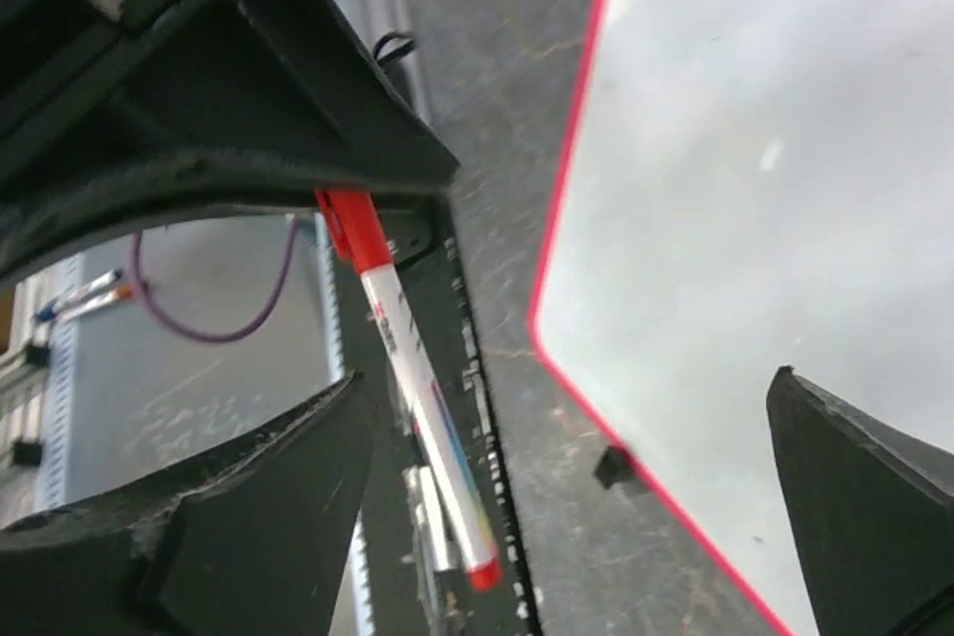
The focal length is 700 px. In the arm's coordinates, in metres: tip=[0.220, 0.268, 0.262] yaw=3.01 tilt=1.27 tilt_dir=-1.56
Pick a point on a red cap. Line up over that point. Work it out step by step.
Red cap: at (485, 570)
Spot straight below the gripper: (786, 494)
Offset right in the image ~ -0.055 m
Offset up in the image ~ -0.036 m
Image right, in the arm's axes = (cos(yaw), sin(yaw)) = (cos(3.01), sin(3.01)) = (-0.991, 0.131)
Image up, in the arm's axes = (-sin(yaw), cos(yaw)) = (-0.131, -0.991)
Move = offset right * image right + offset up * image up = -0.055 * (-0.991, 0.131) + (-0.036) * (-0.131, -0.991) = (0.059, 0.028) m
Goal = tip + move = (0.220, 0.268) + (0.059, 0.028) = (0.279, 0.296) m
Distance to move = sqrt(0.059**2 + 0.028**2) = 0.065 m
Already lined up (within 0.02 m)? 0.065 >= 0.02, so no
